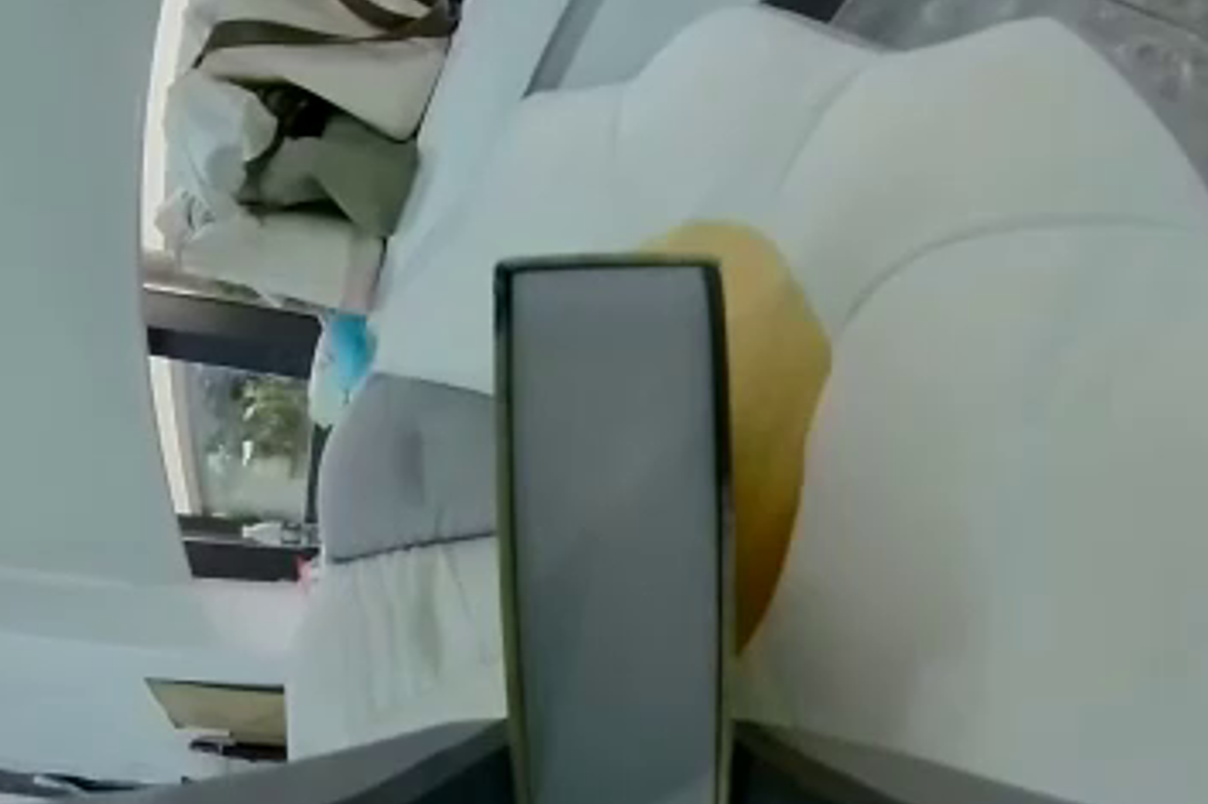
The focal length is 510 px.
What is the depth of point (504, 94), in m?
0.48
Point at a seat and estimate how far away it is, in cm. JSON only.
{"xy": [1083, 470], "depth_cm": 11.0}
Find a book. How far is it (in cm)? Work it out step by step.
Pixel: (614, 641)
Edge pixels: (509, 664), (724, 660)
Size in pixels = √((724 - 509)² + (664 - 660)²) = 215 px
Real size ≈ 3.7 cm
Distance = focal length × real size / size in pixels = 510 × 3.7 / 215 = 8.8 cm
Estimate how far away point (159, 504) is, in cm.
100.2
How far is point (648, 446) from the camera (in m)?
0.09
